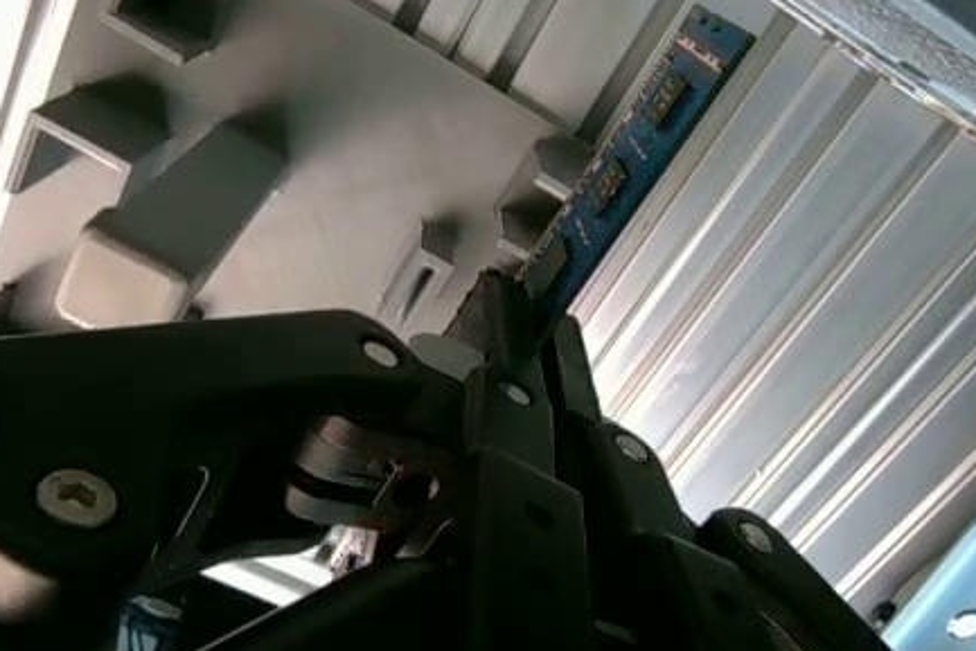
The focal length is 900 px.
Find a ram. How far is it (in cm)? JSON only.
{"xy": [641, 140], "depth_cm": 15.1}
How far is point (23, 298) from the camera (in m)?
0.37
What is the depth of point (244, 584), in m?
0.46
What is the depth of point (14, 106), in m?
0.34
